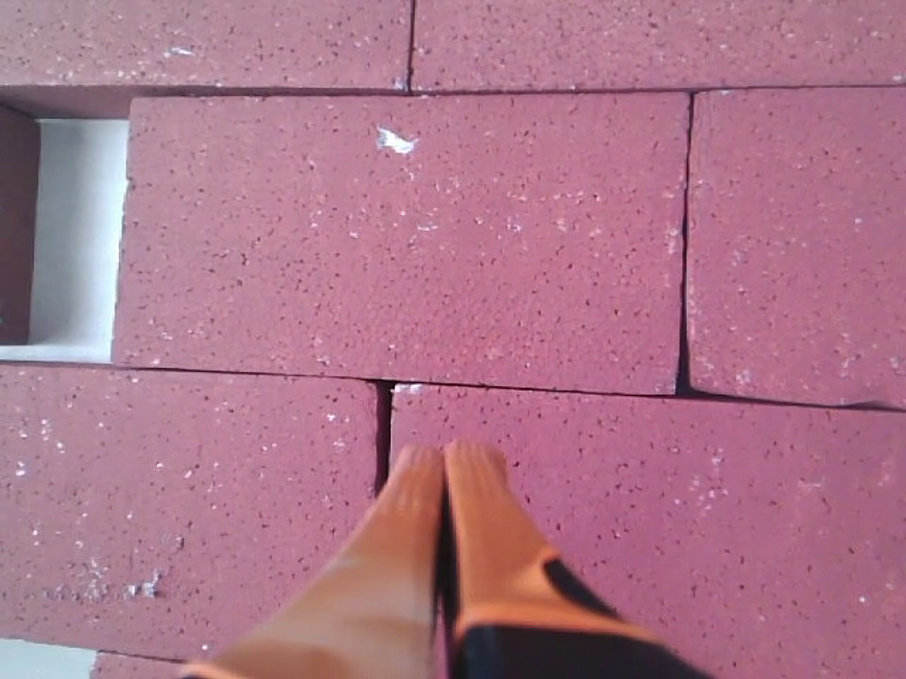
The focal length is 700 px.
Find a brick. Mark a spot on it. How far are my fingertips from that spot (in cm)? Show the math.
Where the fingertips would meet: pixel (447, 494), depth ≈ 12.0 cm
Brick: pixel (797, 279), depth ≈ 26.0 cm
Forward = object depth - fingertip depth = 26.0 - 12.0 = 14.0 cm
Right of the fingertips ≈ 12.9 cm
Down from the fingertips ≈ -4.3 cm
Total distance = √(forward² + right² + down²) = √(14.0² + 12.9² + (-4.3)²) = 19.5 cm
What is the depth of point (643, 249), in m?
0.271
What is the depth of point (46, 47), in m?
0.321
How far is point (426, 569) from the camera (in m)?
0.078
